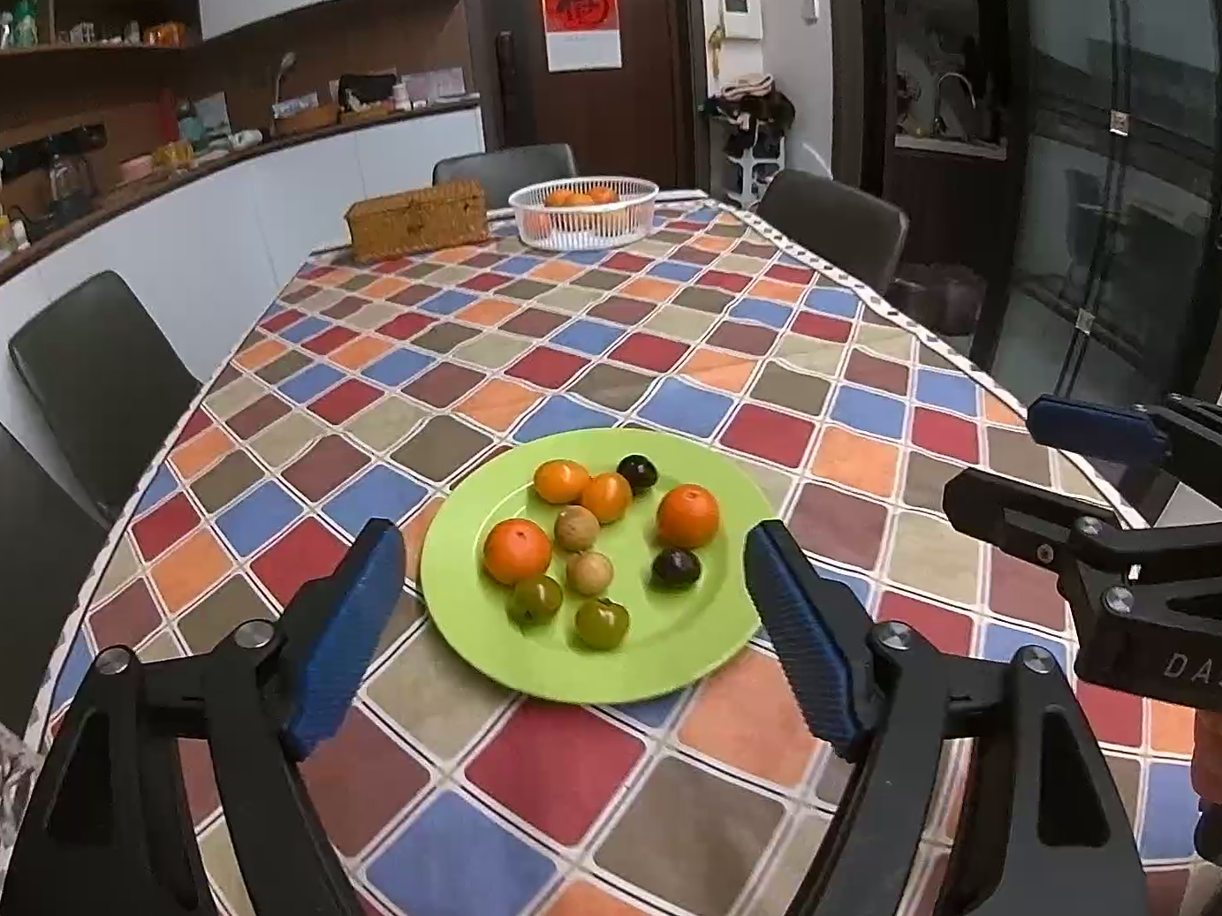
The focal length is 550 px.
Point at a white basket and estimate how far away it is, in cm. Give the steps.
Position in the image: (626, 220)
Edge pixels: (515, 218), (654, 208)
Apparent size = √((654 − 515)² + (218 − 208)²) = 139 px
True size ≈ 23.0 cm
Distance = focal length × true size / apparent size = 550 × 23.0 / 139 = 91.0 cm
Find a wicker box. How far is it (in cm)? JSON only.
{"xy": [436, 215], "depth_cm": 90.4}
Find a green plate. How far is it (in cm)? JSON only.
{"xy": [680, 639], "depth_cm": 26.0}
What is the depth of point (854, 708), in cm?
6.5
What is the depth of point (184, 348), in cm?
115.6
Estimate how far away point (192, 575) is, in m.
0.320
